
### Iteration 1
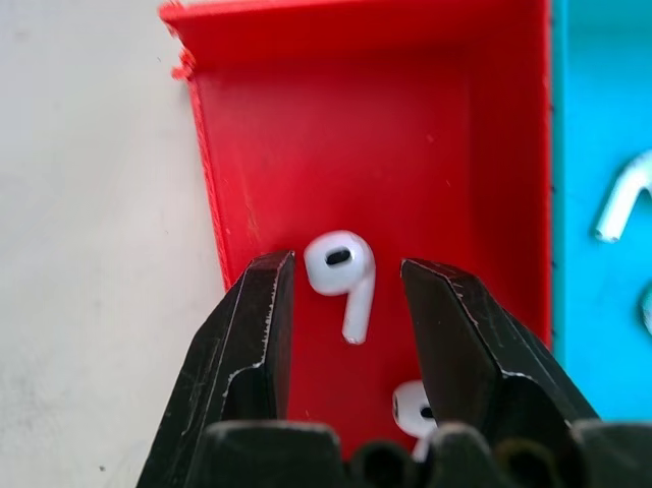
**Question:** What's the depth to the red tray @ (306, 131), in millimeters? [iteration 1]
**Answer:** 103

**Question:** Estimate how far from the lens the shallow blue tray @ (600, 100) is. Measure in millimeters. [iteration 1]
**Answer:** 108


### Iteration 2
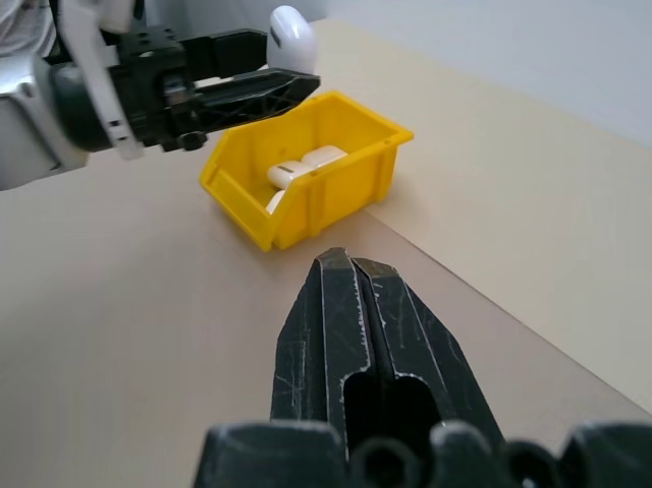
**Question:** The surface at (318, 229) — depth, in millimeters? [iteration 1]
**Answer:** 108

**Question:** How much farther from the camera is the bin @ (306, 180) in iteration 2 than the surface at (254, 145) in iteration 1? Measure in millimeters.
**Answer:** 205

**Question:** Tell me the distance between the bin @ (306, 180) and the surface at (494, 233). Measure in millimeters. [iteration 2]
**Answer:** 216

